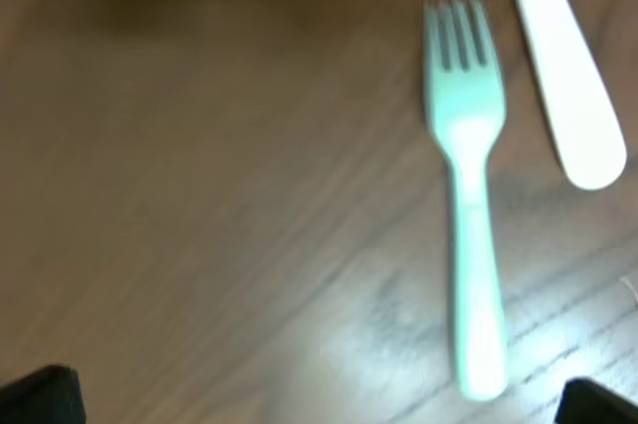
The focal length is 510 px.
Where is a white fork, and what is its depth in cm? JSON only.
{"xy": [464, 83], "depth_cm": 17.9}
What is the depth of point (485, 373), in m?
0.214
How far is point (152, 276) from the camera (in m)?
0.223
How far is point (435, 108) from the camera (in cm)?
18.4
